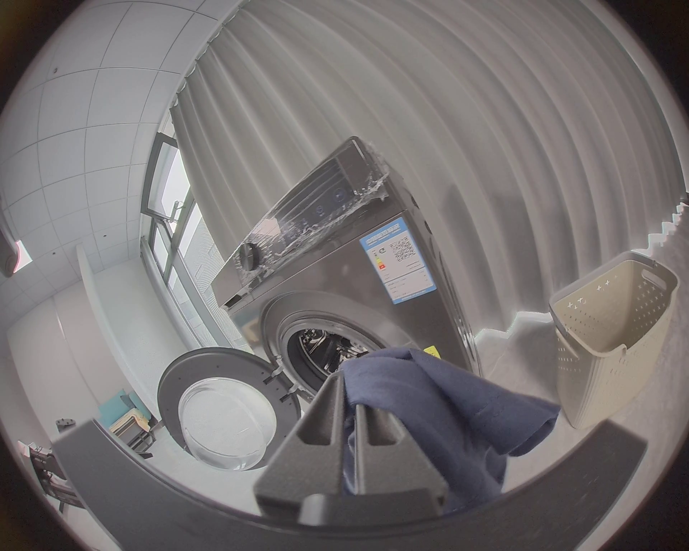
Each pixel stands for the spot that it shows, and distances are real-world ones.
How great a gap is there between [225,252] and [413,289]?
136.2 centimetres

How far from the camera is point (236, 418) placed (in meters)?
0.380

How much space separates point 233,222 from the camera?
3.571ft

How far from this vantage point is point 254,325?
0.485m

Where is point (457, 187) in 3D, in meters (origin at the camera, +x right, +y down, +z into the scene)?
(0.421, -0.326, 0.592)

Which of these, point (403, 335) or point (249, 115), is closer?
point (403, 335)

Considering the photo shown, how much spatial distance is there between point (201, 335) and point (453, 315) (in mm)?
3681

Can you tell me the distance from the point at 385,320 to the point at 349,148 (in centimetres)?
26.4

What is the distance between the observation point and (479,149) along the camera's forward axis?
0.543 metres

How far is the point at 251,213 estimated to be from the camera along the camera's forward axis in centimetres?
100.9

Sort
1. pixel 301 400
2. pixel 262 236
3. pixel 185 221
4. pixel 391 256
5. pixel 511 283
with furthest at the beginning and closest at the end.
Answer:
pixel 185 221 > pixel 511 283 > pixel 301 400 > pixel 262 236 > pixel 391 256

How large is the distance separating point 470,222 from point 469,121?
1.332ft

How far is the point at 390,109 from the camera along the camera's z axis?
59.7cm

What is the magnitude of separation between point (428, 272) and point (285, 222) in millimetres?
240

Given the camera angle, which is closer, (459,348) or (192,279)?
(459,348)

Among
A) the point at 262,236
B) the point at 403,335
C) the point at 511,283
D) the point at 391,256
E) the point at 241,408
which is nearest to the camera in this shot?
the point at 391,256

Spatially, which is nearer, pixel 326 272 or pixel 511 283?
pixel 326 272

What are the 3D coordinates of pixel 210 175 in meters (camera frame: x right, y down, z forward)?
(-0.953, -0.701, 1.042)

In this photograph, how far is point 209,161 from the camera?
39.75 inches

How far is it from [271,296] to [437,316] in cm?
32.8

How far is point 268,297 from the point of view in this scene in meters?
0.399

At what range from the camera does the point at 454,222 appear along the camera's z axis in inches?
27.24

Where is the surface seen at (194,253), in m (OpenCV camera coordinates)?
(-1.943, -0.272, 1.993)
